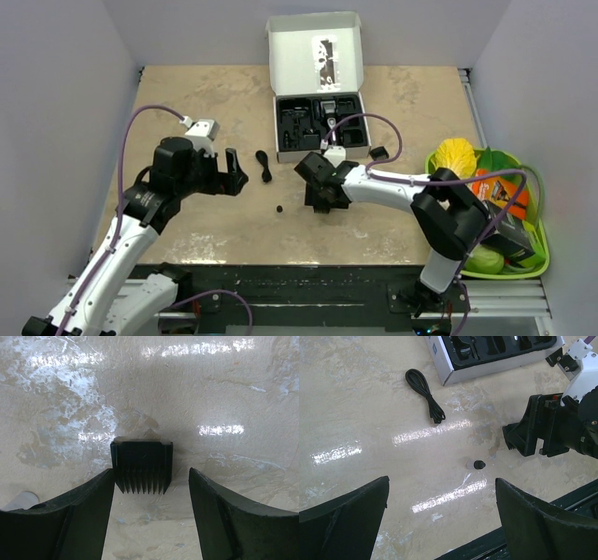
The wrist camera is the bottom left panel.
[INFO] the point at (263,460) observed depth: 15.5 cm
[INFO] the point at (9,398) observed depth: 14.2 cm
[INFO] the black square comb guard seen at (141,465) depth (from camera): 14.9 cm
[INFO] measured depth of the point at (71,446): 15.6 cm
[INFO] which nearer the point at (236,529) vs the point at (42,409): the point at (236,529)
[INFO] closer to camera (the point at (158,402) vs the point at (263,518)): the point at (263,518)
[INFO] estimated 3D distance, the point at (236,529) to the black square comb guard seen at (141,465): 9.3 cm
